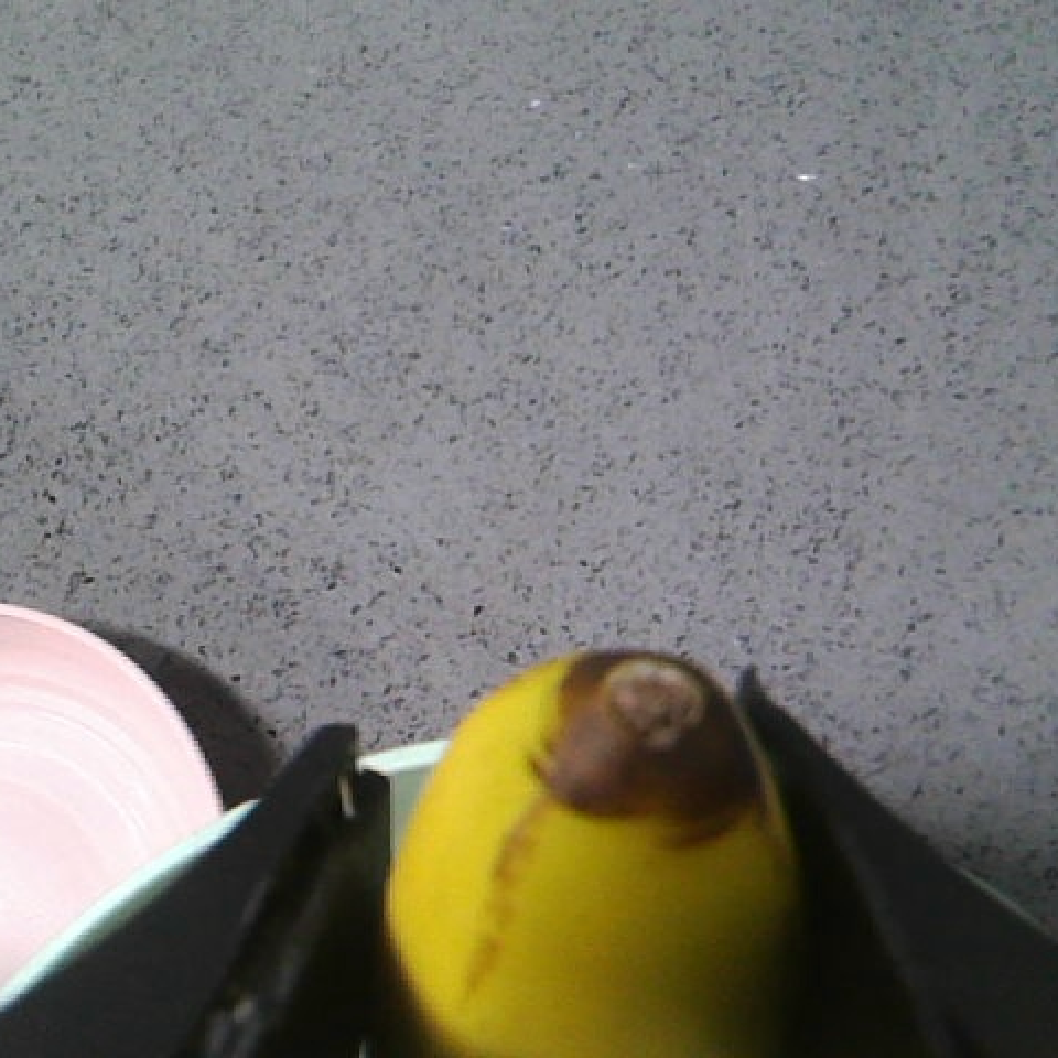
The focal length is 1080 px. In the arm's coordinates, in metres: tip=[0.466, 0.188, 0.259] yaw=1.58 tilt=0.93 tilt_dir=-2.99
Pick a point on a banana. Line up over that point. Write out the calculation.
Banana: pixel (596, 876)
Where the gripper would land: (561, 801)
Gap right in the image ≈ 0.009 m
Gap up in the image ≈ -0.017 m
Image right, in the arm's axes = (cos(yaw), sin(yaw)) = (cos(1.58), sin(1.58)) = (-0.009, 1.000)
Image up, in the arm's axes = (-sin(yaw), cos(yaw)) = (-1.000, -0.009)
Move = gap right × image right + gap up × image up = 0.009 × (-0.009, 1.000) + (-0.017) × (-1.000, -0.009) = (0.017, 0.009) m
Goal = tip + move = (0.466, 0.188) + (0.017, 0.009) = (0.483, 0.197) m
Distance to move = √(0.017² + 0.009²) = 0.019 m
Lined up before the move (within 0.02 m)? 0.019 < 0.02, so yes
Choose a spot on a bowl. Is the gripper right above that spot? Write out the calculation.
Bowl: pixel (18, 770)
Where the gripper would land: (561, 801)
Gap right in the image ≈ -0.163 m
Gap up in the image ≈ 0.058 m
Image right, in the arm's axes = (cos(yaw), sin(yaw)) = (cos(1.58), sin(1.58)) = (-0.009, 1.000)
Image up, in the arm's axes = (-sin(yaw), cos(yaw)) = (-1.000, -0.009)
Move = gap right × image right + gap up × image up = -0.163 × (-0.009, 1.000) + 0.058 × (-1.000, -0.009) = (-0.057, -0.164) m
Goal = tip + move = (0.466, 0.188) + (-0.057, -0.164) = (0.409, 0.024) m
Distance to move = √((-0.057)² + (-0.164)²) = 0.174 m
Lined up (within 0.02 m)? 0.174 ≥ 0.02, so no
